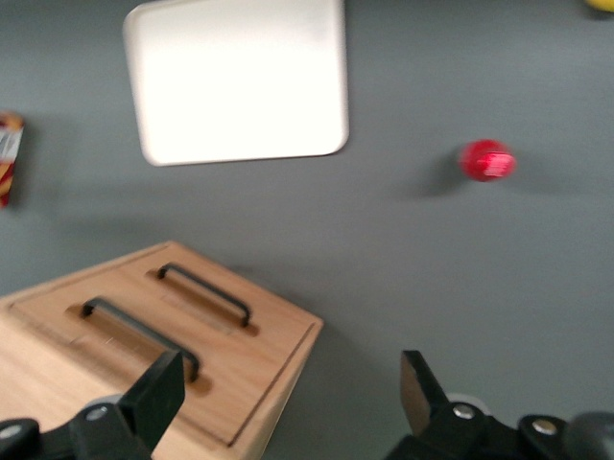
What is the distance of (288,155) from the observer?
0.627 metres

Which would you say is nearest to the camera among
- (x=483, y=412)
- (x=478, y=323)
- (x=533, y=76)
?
(x=483, y=412)

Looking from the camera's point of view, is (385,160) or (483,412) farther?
(385,160)

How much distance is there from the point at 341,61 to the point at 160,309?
18.16 inches

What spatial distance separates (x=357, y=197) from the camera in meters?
0.613

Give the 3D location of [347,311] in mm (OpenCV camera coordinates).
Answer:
(65, 146, 662)

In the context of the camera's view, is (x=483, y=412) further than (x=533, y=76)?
No

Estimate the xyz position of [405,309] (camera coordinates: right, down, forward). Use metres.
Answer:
(0.161, 0.135, 0.632)

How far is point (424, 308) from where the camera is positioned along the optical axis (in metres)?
0.623

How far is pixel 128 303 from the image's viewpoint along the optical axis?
1.683ft

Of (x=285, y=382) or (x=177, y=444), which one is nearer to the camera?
(x=177, y=444)

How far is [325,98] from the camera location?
591 mm

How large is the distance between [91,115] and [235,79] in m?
0.317

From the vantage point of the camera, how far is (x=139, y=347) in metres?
0.441

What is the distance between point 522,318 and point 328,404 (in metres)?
0.385

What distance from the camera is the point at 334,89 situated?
0.584 m

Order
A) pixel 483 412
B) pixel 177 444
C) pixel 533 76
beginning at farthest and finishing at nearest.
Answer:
pixel 533 76
pixel 177 444
pixel 483 412

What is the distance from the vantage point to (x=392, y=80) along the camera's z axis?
0.560 metres

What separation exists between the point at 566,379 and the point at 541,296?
0.146 metres

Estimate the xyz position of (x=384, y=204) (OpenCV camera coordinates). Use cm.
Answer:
(11.9, -4.2, 60.4)

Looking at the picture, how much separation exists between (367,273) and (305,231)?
13.0 cm

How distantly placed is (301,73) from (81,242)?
0.593 m

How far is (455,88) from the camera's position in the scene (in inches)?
21.23
